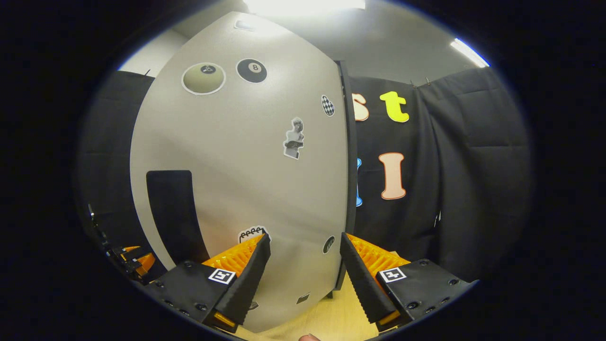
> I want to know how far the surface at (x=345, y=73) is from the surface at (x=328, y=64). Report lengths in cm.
6.0
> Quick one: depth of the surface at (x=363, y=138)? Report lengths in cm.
82.3
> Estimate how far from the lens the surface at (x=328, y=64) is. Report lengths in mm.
264
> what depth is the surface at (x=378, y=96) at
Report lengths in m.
0.845
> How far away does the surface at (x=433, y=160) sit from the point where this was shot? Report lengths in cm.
72.6
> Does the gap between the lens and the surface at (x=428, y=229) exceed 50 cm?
Yes
